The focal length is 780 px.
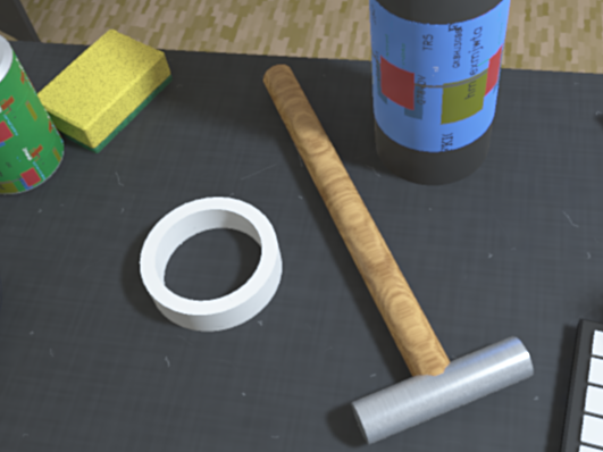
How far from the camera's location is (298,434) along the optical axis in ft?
1.600

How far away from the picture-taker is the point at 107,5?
1.858 m

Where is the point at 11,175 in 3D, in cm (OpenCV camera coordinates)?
(-22.2, -3.9, 60.2)

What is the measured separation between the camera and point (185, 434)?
1.627ft

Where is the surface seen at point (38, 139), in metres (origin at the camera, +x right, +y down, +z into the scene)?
(-0.201, -0.066, 0.599)

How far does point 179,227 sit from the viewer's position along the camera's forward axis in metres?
0.568

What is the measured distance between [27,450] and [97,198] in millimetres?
201

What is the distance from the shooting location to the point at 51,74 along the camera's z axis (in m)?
0.699

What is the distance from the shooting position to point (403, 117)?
534mm

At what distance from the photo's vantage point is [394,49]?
0.489 m

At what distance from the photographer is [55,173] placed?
0.633m

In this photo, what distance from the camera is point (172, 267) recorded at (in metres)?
0.569

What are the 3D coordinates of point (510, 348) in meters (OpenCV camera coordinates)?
(0.128, 0.075, 0.477)

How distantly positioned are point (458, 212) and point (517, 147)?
0.253 feet
